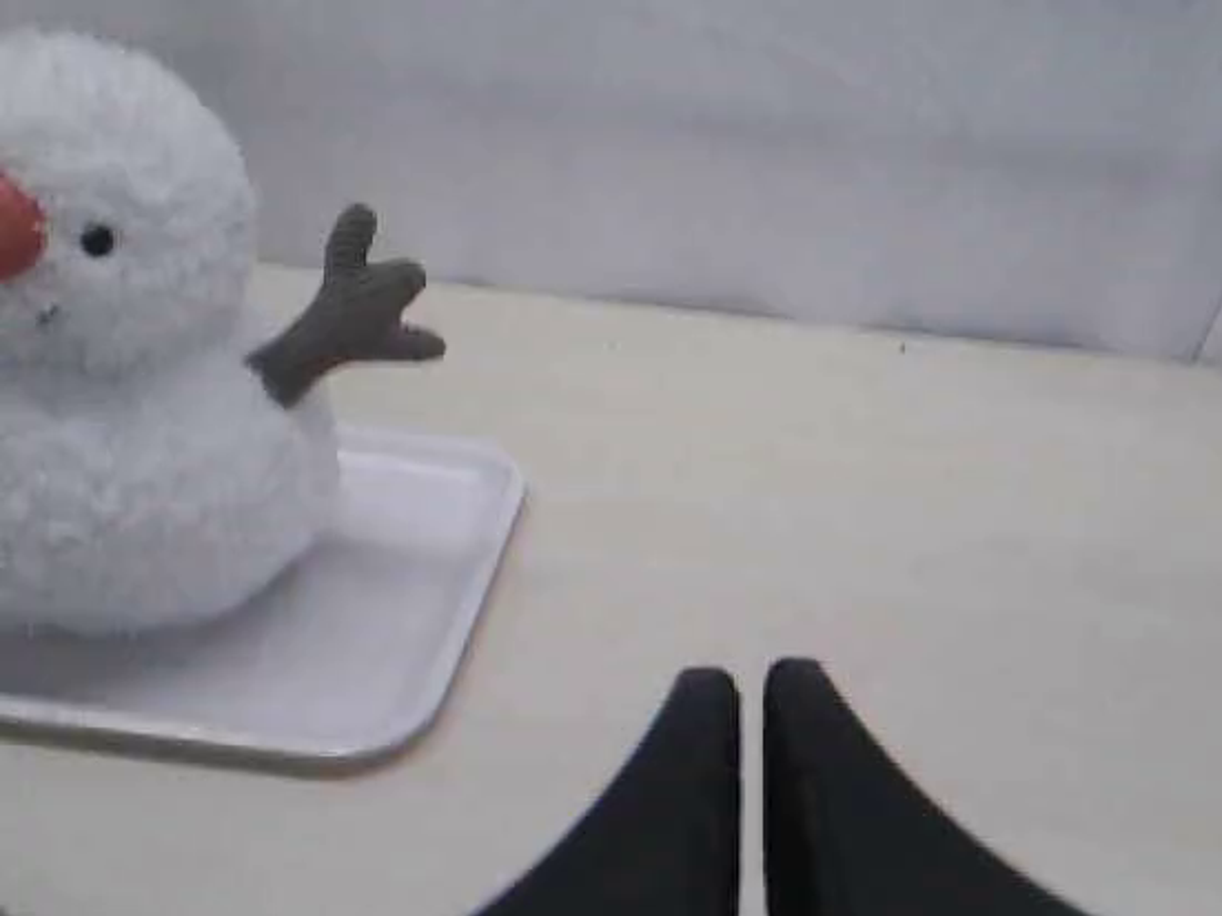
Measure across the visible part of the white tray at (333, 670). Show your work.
Real size ≈ 17.9 cm
Edge pixels: (108, 748), (520, 503)
Size in the image = √((520 - 108)² + (748 - 503)²) = 479 px
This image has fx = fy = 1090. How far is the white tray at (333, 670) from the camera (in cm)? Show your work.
Distance from the camera = focal length × real size / size in the image = 1090 × 17.9 / 479 = 40.7 cm
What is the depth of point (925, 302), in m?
0.648
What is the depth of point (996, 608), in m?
0.452
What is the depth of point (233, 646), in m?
0.379
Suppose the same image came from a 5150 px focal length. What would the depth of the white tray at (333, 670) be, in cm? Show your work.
Distance from the camera = focal length × real size / size in the image = 5150 × 17.9 / 479 = 192.5 cm
